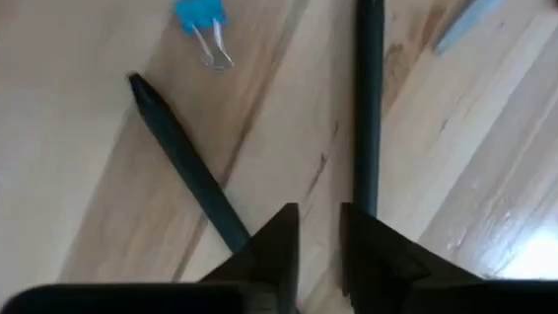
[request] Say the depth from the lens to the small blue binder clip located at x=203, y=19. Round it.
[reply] 11 centimetres.
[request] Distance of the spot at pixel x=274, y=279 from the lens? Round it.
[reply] 6 centimetres.
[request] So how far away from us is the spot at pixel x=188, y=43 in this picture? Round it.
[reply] 12 centimetres.
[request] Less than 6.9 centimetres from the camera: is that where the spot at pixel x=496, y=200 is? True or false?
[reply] False.
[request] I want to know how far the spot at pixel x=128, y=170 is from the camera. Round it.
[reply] 12 centimetres.
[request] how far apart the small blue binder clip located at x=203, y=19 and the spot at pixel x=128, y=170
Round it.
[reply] 6 centimetres.
